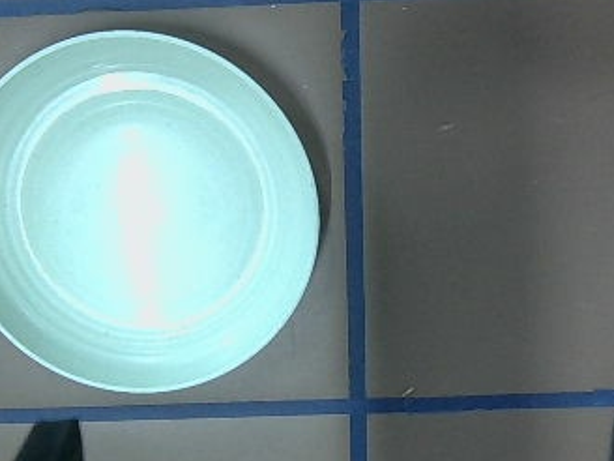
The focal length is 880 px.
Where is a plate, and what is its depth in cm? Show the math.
Position in the image: (137, 195)
Opposite edges: (133, 32), (133, 390)
Span in pixels = 390 - 32 = 358 px
Actual span ≈ 19.5 cm
Depth = focal length · actual span / span in pixels = 880 · 19.5 / 358 = 47.9 cm
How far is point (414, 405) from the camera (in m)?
0.515
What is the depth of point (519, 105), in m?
0.469
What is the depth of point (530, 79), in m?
0.465
